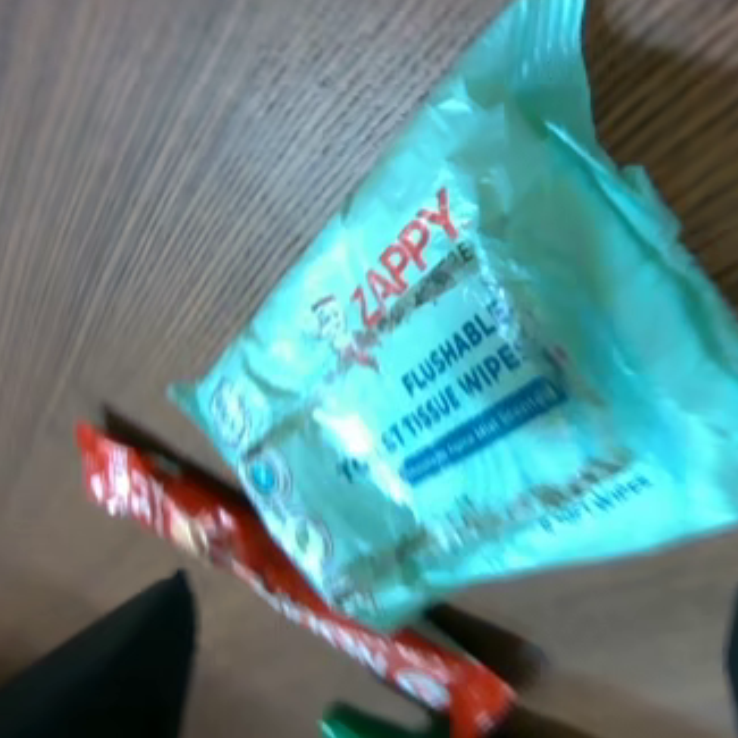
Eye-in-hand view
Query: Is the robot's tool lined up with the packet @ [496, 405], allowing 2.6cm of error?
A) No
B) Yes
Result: B)
